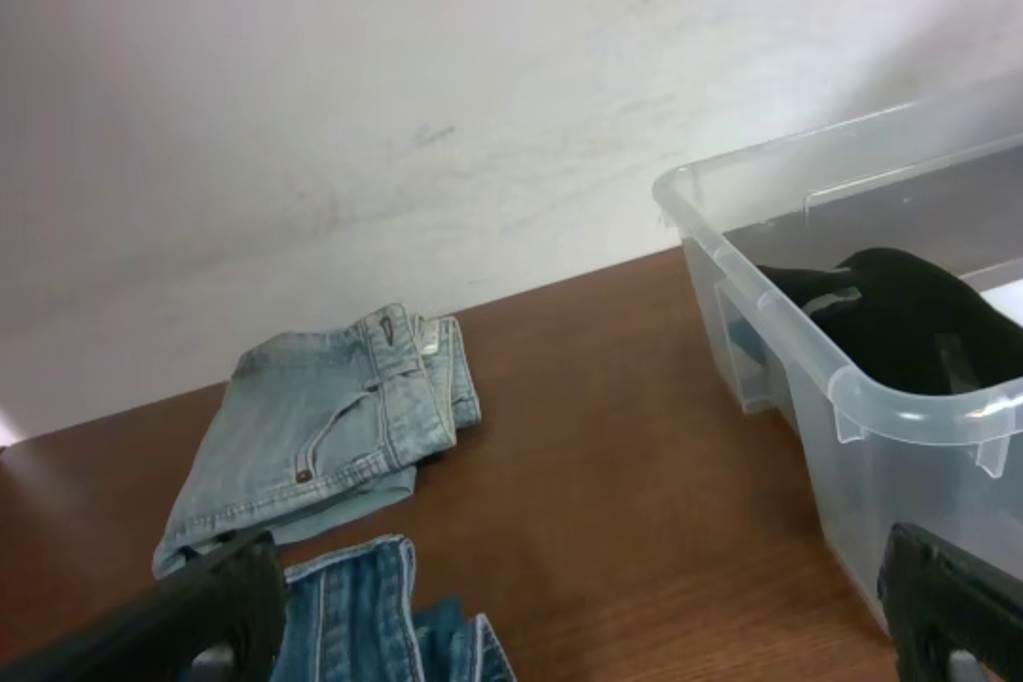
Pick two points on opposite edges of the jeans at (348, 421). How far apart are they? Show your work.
True size ≈ 19.6 cm
Edge pixels: (194, 463), (472, 388)
Size in pixels = sqrt((472 - 194)^2 + (463 - 388)^2) = 288 px
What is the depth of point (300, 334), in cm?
56.4
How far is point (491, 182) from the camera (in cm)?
58.4
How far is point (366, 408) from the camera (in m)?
0.458
